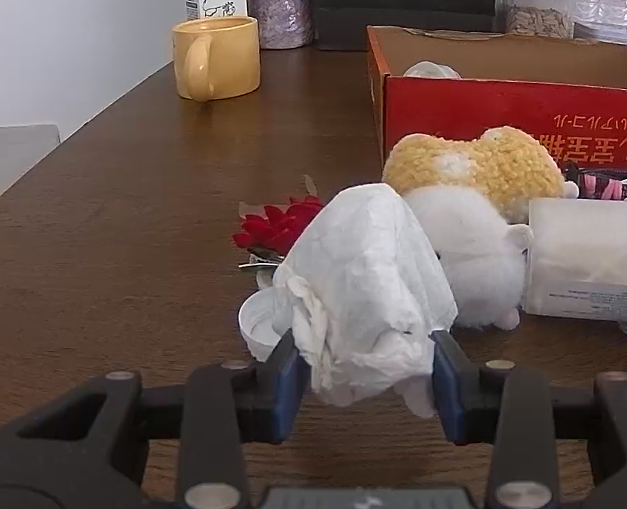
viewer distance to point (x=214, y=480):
6.8 centimetres.
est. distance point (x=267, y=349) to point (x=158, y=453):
6.2 centimetres.
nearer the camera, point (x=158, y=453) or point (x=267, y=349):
Point (x=158, y=453).
